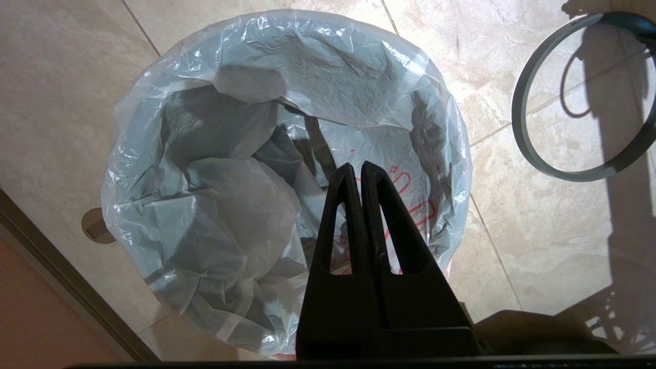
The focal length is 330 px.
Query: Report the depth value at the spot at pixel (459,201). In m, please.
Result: In this image, the depth of the spot at pixel (459,201) is roughly 0.232 m.
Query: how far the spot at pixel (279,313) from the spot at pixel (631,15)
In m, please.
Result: The straight-line distance between the spot at pixel (279,313) and the spot at pixel (631,15) is 0.628 m.
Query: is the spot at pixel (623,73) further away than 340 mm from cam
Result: yes
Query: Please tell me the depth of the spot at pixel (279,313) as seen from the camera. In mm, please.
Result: The spot at pixel (279,313) lies at roughly 290 mm from the camera.
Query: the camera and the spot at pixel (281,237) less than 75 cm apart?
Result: yes
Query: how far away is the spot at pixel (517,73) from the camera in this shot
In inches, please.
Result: The range from the camera to the spot at pixel (517,73) is 19.5 in.
